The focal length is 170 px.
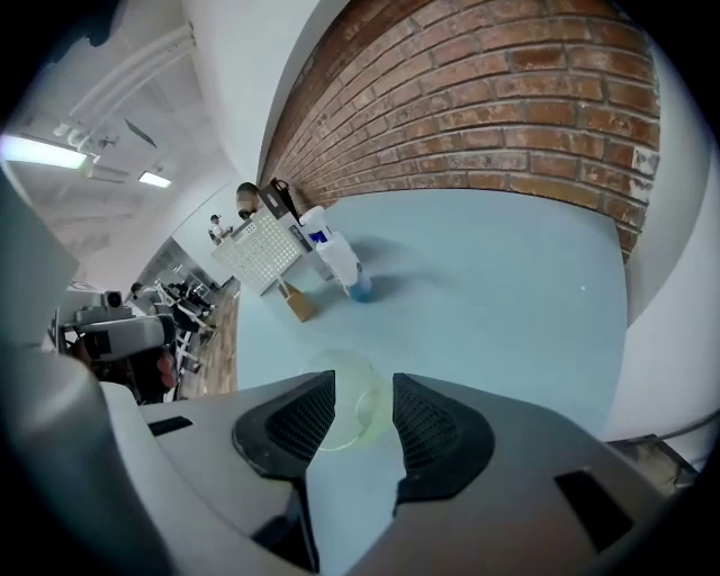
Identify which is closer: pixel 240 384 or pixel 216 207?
pixel 240 384

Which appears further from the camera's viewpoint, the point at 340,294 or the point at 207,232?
the point at 207,232

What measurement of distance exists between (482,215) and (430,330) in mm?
309

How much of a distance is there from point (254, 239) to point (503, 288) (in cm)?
62.0

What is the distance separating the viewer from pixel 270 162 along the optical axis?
5.151 feet

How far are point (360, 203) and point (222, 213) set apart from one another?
4704mm

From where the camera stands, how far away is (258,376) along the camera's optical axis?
293mm

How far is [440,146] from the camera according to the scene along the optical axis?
388 millimetres

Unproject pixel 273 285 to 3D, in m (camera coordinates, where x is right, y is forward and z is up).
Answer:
(-0.301, 0.551, 0.020)

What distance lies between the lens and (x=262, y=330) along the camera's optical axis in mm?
394

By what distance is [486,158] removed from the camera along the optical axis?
1.032 feet

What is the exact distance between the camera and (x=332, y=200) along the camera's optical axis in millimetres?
1194

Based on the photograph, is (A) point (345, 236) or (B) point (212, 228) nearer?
(A) point (345, 236)

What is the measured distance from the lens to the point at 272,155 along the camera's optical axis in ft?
4.49

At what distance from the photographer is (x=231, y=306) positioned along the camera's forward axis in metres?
2.88

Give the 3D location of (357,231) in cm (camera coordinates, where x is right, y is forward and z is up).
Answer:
(-1.1, 53.6, 19.5)

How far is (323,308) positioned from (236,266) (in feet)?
1.13
